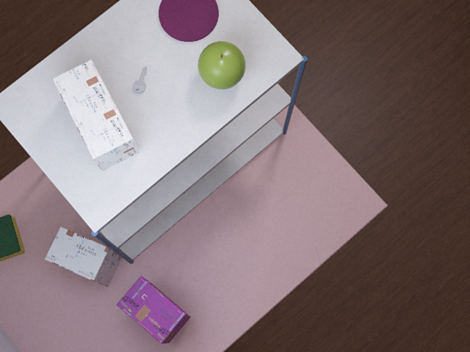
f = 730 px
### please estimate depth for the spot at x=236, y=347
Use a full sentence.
The estimated depth of the spot at x=236, y=347 from the camera is 2.19 metres.

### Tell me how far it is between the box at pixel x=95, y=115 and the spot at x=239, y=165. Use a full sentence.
Measured point to point, the box at pixel x=95, y=115 and the spot at x=239, y=165 are 0.49 metres apart.

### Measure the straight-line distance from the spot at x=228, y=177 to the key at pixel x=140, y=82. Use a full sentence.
The actual distance between the spot at x=228, y=177 and the key at pixel x=140, y=82 is close to 0.41 metres.

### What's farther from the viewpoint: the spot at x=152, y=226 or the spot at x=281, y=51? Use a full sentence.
Of the two, the spot at x=152, y=226 and the spot at x=281, y=51, the farther is the spot at x=152, y=226.

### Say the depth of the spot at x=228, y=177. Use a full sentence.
The distance from the camera to the spot at x=228, y=177 is 1.41 metres.

